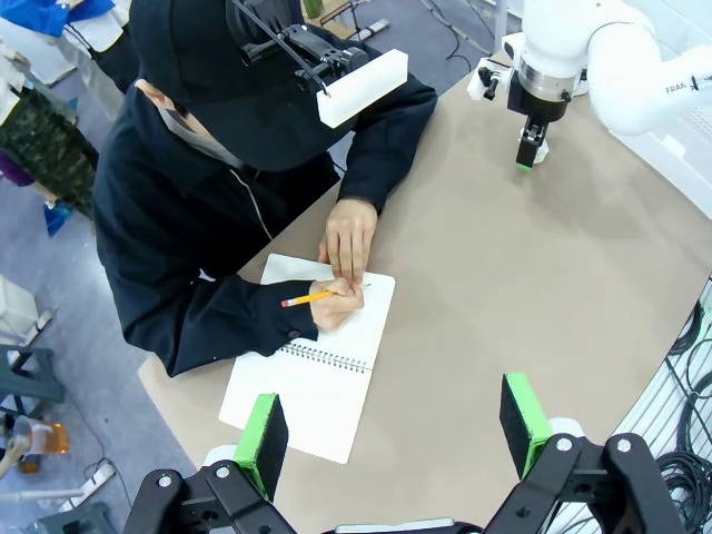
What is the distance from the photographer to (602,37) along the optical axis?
302 millimetres

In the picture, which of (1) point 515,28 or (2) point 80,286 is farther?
(1) point 515,28

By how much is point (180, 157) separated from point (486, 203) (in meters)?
0.47

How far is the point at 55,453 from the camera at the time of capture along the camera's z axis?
4.617 feet

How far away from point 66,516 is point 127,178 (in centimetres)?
153.8

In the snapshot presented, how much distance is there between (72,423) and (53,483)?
0.39m

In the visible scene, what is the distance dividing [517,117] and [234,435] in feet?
2.39

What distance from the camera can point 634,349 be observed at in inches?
19.77

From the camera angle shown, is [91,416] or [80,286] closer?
[91,416]

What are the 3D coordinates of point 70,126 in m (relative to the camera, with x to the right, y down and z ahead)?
(-1.288, -0.660, 1.417)

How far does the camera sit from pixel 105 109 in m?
1.78

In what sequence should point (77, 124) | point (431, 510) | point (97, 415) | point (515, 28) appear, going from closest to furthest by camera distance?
1. point (431, 510)
2. point (97, 415)
3. point (515, 28)
4. point (77, 124)

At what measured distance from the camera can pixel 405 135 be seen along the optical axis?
62.1 cm

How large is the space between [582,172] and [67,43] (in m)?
1.91

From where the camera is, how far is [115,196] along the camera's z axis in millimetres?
495

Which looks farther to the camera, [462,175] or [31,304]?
[31,304]

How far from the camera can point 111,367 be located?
158.7 cm

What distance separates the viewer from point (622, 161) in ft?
1.97

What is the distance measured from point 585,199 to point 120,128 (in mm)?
734

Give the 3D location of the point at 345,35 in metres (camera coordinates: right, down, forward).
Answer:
(-0.053, -1.243, 1.866)

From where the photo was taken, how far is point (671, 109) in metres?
0.30

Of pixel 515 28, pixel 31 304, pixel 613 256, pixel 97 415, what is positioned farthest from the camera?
pixel 515 28

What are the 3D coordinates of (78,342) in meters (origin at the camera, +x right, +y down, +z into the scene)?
(-1.384, 0.349, 1.663)
